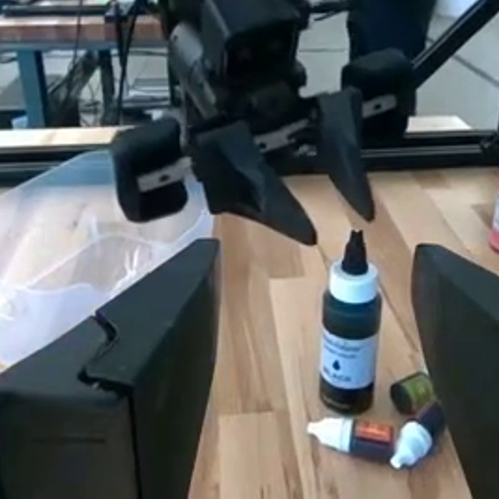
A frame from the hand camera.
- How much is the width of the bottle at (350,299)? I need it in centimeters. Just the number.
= 3.3
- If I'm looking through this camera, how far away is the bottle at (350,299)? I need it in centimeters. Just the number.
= 34.5
